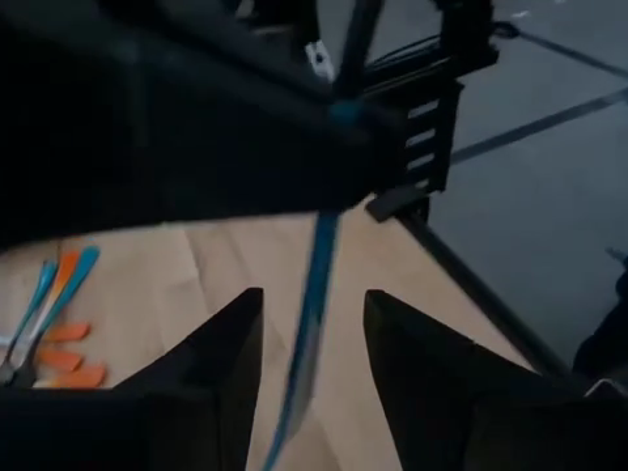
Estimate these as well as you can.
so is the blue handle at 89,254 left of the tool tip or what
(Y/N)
Y

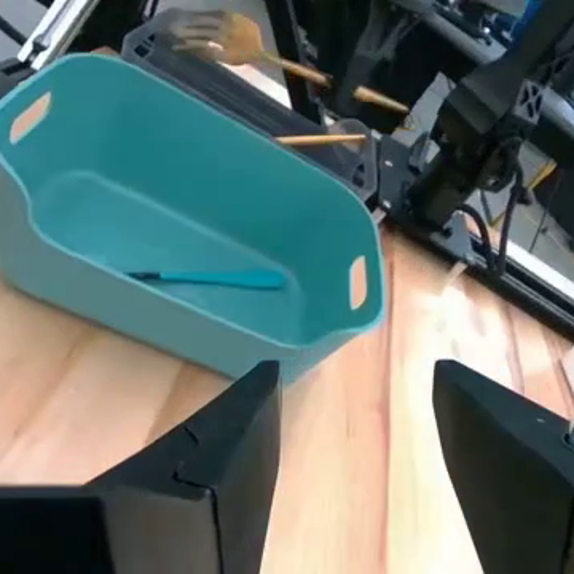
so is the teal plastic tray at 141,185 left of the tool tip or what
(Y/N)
Y

